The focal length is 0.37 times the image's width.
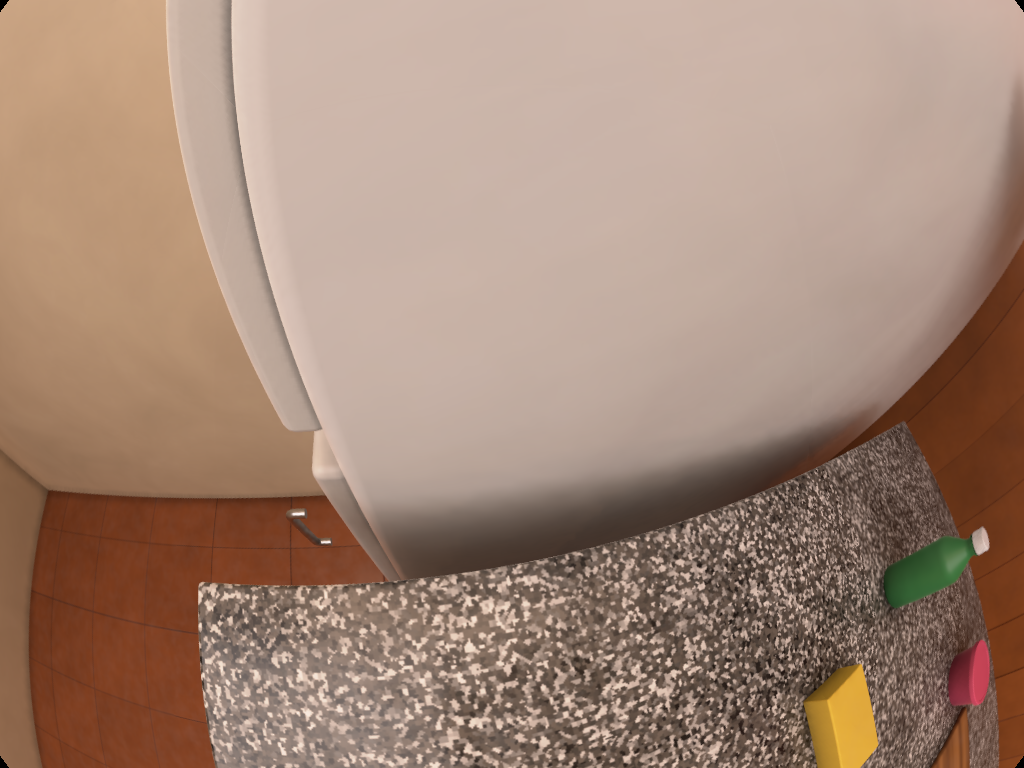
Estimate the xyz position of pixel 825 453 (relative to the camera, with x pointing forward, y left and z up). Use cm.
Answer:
(82.0, -89.6, -19.9)

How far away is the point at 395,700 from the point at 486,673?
7.0 cm

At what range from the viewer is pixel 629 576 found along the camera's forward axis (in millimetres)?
283

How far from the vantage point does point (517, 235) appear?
149 millimetres

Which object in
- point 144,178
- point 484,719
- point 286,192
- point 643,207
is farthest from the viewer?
point 144,178

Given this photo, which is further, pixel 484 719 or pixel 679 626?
pixel 679 626

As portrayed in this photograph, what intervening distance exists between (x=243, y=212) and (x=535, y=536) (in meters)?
0.533

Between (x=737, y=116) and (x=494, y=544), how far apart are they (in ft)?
1.817

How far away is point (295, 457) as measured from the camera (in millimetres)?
912

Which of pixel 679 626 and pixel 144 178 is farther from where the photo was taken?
pixel 144 178

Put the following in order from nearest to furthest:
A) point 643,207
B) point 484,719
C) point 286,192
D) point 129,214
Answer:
point 286,192, point 643,207, point 484,719, point 129,214

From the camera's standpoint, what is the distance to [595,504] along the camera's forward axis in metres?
0.475

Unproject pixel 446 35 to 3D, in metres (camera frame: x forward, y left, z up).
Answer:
(0.081, 0.020, 0.107)

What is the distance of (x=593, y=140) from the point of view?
12.0 cm

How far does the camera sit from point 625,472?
40.3 centimetres

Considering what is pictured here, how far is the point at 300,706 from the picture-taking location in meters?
0.173

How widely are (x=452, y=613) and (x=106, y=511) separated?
5.451 ft

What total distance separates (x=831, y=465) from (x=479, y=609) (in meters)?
0.500

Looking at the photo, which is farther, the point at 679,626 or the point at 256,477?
the point at 256,477

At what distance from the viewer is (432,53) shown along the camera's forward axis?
8.5 centimetres

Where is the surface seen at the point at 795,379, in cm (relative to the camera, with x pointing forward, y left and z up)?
(33.6, -30.9, 0.5)

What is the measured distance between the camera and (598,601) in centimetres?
26.7

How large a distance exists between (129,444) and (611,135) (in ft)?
4.252
